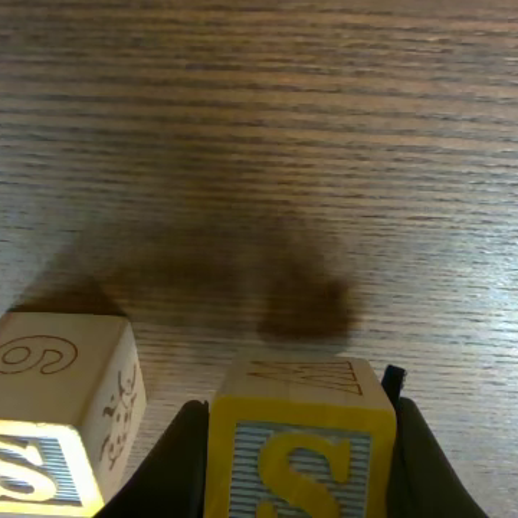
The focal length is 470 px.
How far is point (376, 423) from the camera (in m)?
0.07
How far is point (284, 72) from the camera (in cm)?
7.8
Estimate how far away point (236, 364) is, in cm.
8.9
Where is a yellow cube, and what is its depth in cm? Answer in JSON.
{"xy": [301, 438], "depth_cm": 7.3}
